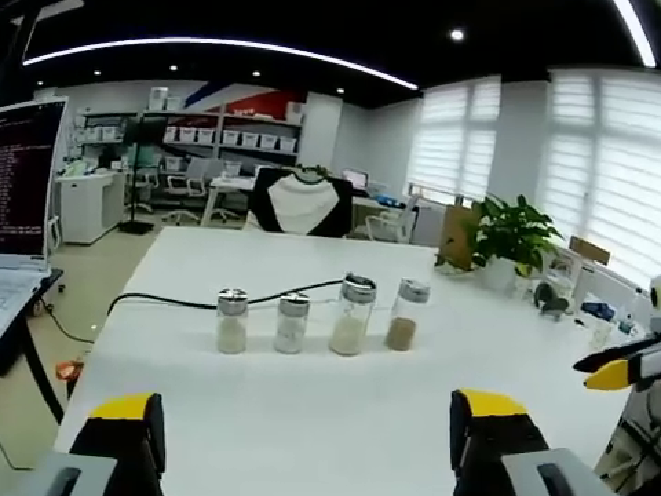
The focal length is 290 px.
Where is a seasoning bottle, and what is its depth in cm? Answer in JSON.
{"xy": [357, 291], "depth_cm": 42.1}
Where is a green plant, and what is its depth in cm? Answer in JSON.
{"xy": [515, 233], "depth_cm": 83.0}
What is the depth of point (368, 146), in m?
5.163
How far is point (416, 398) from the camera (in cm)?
37.0
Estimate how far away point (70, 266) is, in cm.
203.8
